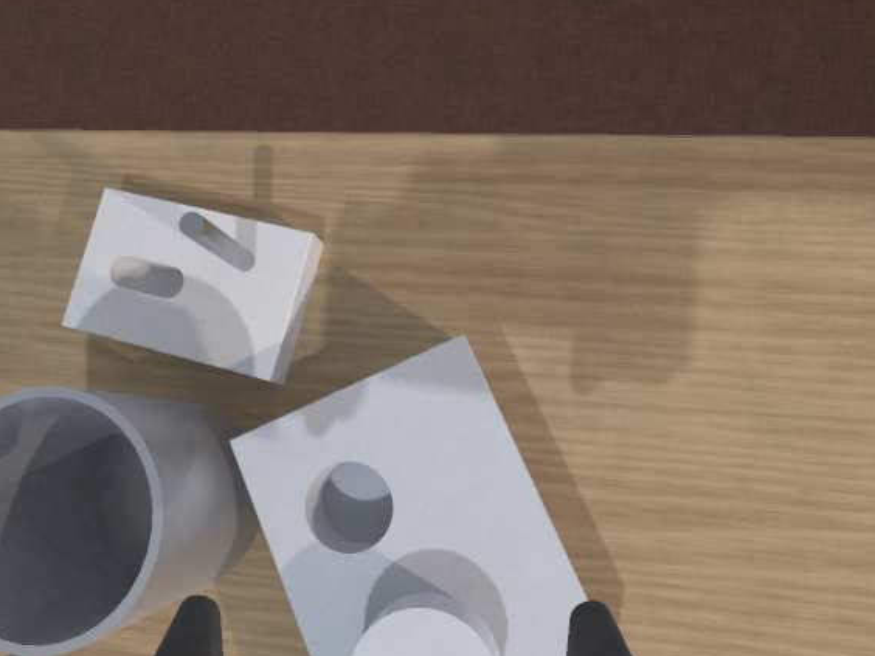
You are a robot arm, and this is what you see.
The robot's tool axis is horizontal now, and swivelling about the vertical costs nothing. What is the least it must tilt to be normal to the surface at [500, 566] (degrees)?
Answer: 90
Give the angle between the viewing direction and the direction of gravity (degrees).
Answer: 11
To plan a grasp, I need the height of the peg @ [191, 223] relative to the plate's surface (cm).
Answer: 4.3
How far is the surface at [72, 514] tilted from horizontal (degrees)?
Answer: 90
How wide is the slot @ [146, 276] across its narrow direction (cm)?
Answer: 1.2
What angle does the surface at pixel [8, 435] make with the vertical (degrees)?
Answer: 0
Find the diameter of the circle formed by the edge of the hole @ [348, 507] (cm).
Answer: 2.9
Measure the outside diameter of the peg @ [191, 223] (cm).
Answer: 0.8
